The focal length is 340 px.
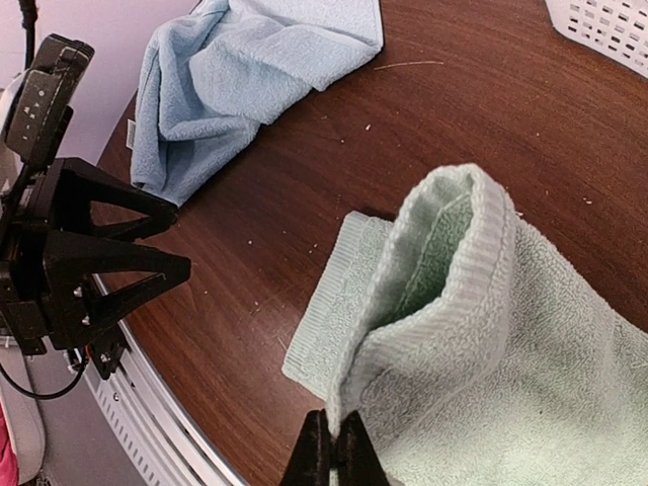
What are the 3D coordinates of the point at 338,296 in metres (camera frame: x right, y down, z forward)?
(0.006, 0.035, 0.215)

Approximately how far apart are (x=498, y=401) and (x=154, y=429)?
1.059 ft

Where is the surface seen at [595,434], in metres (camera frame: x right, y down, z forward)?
(0.112, 0.082, 0.098)

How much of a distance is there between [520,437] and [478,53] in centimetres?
24.7

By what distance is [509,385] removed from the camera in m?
0.118

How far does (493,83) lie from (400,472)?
0.797 ft

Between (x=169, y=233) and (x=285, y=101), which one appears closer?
(x=285, y=101)

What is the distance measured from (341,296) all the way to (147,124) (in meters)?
0.243

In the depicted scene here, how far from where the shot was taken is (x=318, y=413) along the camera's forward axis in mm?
86

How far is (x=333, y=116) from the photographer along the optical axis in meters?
0.255

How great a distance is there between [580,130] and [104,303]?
0.304 metres

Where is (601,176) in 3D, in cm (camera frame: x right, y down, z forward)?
(17.1, -4.0, 16.5)

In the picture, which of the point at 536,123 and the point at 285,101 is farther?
the point at 285,101

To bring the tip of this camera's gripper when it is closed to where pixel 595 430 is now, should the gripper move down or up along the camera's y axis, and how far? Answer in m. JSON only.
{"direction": "down", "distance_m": 0.025}

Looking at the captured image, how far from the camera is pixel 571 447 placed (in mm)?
103

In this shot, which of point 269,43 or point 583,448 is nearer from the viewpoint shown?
point 583,448

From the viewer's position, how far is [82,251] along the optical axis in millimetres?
124

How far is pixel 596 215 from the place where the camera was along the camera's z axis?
0.539ft

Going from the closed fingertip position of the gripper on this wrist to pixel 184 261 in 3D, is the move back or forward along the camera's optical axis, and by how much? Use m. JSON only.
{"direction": "forward", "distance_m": 0.079}

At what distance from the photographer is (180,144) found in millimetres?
318

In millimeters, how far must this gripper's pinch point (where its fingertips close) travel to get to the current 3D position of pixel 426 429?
54

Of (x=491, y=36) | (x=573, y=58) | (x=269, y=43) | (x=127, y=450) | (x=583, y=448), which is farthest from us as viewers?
(x=127, y=450)

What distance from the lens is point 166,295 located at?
30.2cm

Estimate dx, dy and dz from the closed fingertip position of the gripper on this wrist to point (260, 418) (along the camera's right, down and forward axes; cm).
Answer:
(-5.4, 8.2, 14.5)

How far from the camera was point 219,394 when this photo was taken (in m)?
0.257

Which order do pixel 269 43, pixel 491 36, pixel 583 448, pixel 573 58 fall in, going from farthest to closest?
1. pixel 269 43
2. pixel 491 36
3. pixel 573 58
4. pixel 583 448

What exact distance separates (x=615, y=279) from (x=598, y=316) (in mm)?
76
